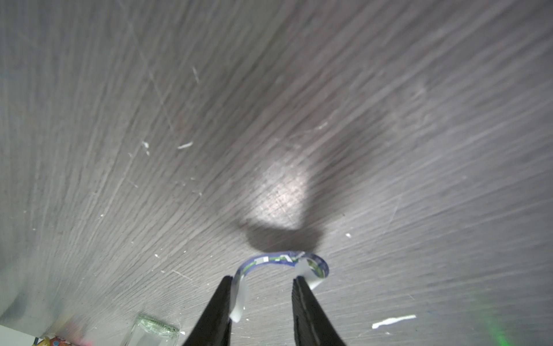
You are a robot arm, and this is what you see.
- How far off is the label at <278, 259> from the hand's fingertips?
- 0.5 inches
